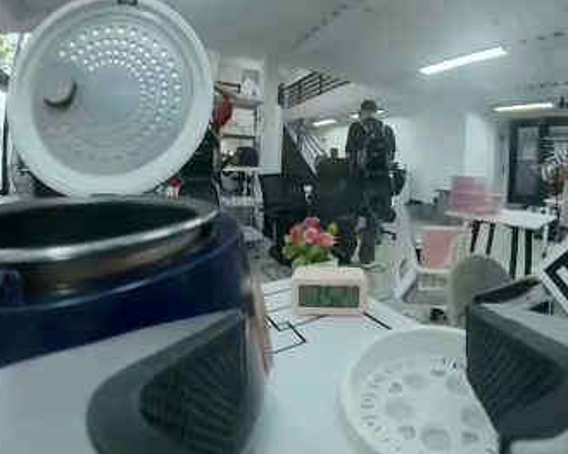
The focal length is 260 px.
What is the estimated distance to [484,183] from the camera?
1609 millimetres

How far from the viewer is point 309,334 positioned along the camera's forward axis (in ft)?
1.377

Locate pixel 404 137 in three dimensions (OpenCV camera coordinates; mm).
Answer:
(2480, -1875, 4794)

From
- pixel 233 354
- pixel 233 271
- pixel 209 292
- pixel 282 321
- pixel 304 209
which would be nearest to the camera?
pixel 233 354

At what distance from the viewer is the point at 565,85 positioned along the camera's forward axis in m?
2.464

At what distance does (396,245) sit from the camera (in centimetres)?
332.9

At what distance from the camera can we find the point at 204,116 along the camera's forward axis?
1.124ft

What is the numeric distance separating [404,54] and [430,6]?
4.307 ft

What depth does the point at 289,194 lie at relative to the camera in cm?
265.4

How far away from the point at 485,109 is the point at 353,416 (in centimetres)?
574.1

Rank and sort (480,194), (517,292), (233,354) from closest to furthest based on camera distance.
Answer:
1. (233,354)
2. (517,292)
3. (480,194)

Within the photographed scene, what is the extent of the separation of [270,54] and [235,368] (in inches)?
160.83

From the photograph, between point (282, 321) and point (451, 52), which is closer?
point (282, 321)

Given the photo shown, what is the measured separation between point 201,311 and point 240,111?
3761mm

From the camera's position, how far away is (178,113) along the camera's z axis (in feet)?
1.109

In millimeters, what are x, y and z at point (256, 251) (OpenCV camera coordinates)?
(-338, 294, 3271)

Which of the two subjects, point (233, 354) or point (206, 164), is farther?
point (206, 164)

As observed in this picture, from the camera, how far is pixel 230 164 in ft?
10.315

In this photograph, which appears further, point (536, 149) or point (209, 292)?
point (536, 149)

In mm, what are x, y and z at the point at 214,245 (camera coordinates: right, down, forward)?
(-47, 13, 183)

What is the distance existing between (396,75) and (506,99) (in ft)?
7.789

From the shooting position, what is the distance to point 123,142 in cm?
31.9

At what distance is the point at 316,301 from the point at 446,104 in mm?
5342
